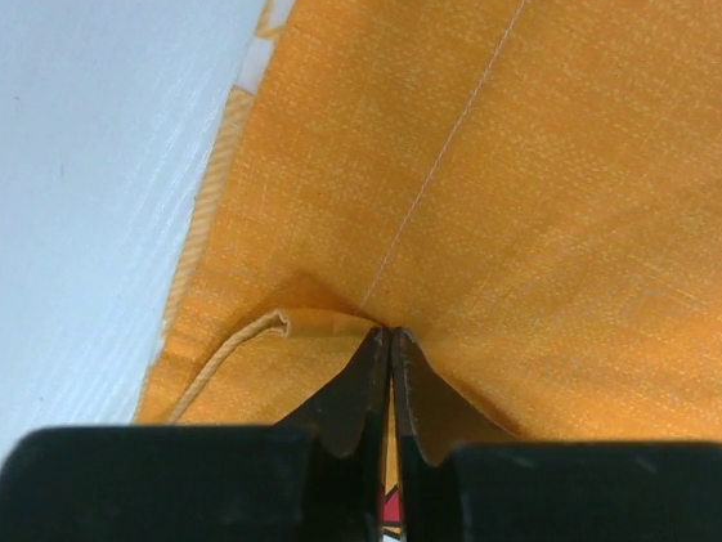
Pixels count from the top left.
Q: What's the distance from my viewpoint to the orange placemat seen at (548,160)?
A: Close to 4.8 in.
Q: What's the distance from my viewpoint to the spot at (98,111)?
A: Close to 5.4 in.
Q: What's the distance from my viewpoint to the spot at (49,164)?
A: Close to 5.7 in.
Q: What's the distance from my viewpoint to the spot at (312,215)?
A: Close to 5.3 in.
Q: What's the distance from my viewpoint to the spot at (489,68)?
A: Close to 4.7 in.
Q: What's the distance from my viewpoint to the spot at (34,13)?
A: Close to 5.1 in.
